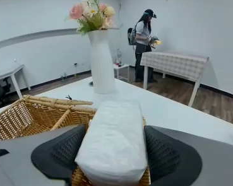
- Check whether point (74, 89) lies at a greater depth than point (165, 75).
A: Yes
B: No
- B: No
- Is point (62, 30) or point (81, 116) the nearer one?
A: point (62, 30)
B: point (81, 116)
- B: point (81, 116)
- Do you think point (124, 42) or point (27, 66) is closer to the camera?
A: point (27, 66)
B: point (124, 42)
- A: point (27, 66)
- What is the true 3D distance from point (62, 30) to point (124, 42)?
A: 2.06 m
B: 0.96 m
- A: 2.06 m
